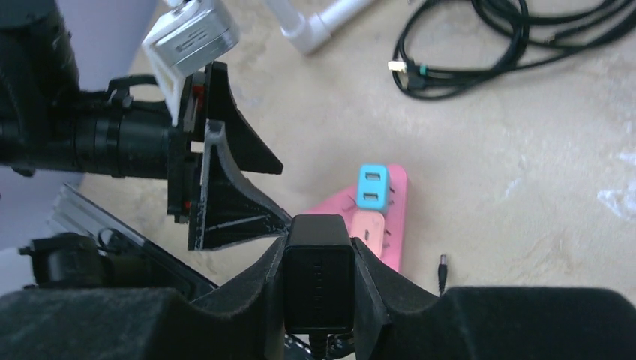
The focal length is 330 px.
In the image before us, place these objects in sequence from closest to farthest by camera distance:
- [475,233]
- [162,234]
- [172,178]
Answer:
[172,178], [475,233], [162,234]

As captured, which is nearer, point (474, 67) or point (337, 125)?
point (474, 67)

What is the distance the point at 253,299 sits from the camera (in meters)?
0.073

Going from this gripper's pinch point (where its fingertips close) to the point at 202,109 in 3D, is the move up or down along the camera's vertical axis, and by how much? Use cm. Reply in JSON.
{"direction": "up", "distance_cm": 8.3}

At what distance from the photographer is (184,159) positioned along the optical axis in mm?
221

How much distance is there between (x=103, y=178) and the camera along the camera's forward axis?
0.581 m

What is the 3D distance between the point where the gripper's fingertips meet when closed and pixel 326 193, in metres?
0.241

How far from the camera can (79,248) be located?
0.376m

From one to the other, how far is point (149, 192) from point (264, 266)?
0.495 metres

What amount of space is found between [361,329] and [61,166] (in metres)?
0.233

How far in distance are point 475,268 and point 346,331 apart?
0.232m

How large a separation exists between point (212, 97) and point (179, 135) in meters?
0.078

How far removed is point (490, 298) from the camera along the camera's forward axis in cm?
3.4

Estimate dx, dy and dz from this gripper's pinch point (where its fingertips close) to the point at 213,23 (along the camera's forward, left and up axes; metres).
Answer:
(0.025, 0.058, 0.113)

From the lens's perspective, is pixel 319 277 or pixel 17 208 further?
pixel 17 208

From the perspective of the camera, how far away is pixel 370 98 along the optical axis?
38.9 centimetres

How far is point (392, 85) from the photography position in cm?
38.0

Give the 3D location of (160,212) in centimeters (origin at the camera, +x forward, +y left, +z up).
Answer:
(50.2, 25.3, -4.3)

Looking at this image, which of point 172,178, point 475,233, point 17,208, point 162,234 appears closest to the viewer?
point 172,178

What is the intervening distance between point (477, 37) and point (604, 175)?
18.4 cm

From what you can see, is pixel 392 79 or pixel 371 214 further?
pixel 392 79

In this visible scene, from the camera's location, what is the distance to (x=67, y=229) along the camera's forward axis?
23.32 inches

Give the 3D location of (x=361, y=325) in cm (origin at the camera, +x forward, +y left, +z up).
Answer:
(8.6, -1.0, -3.7)

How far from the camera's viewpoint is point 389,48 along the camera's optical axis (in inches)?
15.41

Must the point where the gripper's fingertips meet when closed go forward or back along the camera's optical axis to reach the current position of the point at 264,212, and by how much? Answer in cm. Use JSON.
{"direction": "forward", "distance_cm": 10.2}

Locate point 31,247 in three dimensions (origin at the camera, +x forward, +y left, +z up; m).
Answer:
(0.347, 0.316, -0.068)

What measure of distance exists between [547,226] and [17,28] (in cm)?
38.7
